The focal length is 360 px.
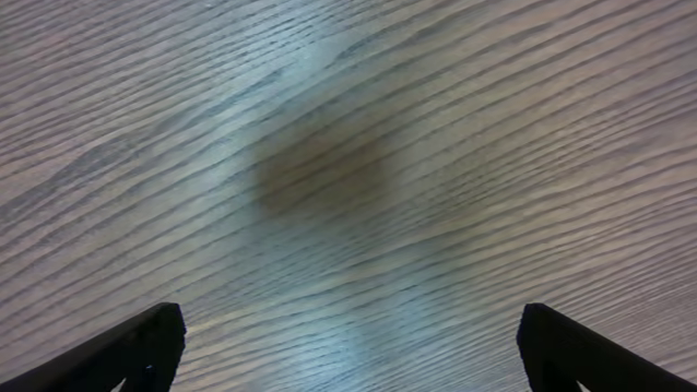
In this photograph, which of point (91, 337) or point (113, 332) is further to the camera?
point (91, 337)

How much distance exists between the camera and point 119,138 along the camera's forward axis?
189 mm

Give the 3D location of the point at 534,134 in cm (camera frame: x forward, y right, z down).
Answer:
(21.0, 11.0, -3.6)

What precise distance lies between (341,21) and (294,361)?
209 mm

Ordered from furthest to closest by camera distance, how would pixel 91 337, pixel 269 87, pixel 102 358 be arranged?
pixel 91 337, pixel 269 87, pixel 102 358

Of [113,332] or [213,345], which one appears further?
[213,345]

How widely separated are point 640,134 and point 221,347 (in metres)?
0.293

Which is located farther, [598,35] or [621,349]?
[598,35]

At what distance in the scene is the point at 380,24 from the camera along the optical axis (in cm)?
18.7

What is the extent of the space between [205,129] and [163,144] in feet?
0.082

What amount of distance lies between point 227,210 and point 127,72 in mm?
89

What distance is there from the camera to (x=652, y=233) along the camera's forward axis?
0.766ft

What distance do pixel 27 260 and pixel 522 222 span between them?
296 mm

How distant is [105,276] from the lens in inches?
8.16

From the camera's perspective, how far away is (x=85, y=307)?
211 millimetres

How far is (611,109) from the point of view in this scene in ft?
0.689

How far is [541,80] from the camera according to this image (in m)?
0.202

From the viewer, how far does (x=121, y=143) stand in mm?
190

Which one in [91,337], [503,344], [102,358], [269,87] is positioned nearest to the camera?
[102,358]

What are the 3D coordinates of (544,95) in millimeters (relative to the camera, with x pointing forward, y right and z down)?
(204, 114, -58)

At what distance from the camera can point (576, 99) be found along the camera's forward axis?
0.679 ft

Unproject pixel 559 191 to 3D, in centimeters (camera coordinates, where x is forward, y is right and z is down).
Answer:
(22.0, 13.1, -0.3)

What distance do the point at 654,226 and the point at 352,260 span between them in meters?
0.200
